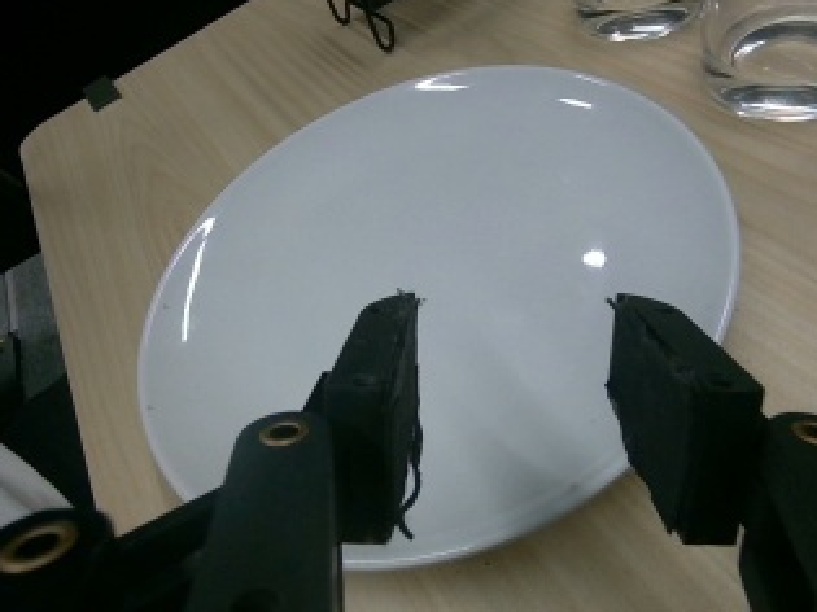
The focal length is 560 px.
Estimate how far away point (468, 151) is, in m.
0.236
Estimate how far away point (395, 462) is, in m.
0.076
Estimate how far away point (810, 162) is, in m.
0.197
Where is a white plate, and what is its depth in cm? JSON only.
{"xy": [501, 190], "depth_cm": 22.0}
